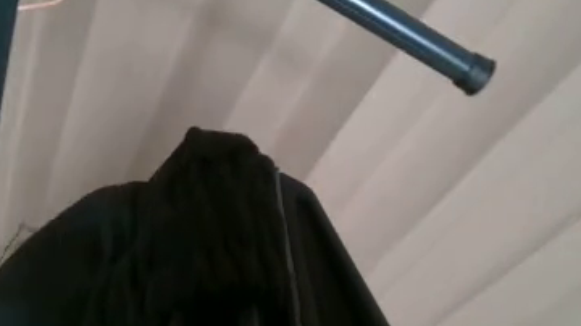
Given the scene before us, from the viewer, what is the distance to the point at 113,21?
2.554 feet

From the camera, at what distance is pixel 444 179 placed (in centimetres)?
84.3

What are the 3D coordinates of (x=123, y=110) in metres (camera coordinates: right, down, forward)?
(-0.287, -0.090, 0.889)

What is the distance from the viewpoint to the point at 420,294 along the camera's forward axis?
0.99m

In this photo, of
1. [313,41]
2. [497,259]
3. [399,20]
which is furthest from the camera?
[497,259]

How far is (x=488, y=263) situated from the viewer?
36.49 inches

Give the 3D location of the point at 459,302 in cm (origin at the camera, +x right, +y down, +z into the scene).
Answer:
(30.4, 25.7, 99.1)

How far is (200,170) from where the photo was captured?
0.331 feet

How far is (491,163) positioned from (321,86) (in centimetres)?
27.1

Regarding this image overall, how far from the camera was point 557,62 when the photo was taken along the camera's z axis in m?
0.72

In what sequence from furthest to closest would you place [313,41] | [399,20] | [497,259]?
[497,259] → [313,41] → [399,20]

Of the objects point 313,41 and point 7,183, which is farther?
point 7,183

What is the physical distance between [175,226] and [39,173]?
0.99 metres

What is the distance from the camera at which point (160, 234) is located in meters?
0.10

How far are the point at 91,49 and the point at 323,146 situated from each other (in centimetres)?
38.7

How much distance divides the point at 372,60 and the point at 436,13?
0.319 ft

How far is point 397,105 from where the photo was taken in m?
0.78

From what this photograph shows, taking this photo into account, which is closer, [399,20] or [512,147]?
[399,20]

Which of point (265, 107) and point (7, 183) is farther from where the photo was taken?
point (7, 183)

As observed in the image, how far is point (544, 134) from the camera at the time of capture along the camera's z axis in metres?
0.78

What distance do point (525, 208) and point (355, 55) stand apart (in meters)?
0.36

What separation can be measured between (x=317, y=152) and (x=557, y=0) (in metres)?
0.36

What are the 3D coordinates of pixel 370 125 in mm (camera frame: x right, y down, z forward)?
(114, -53, 806)
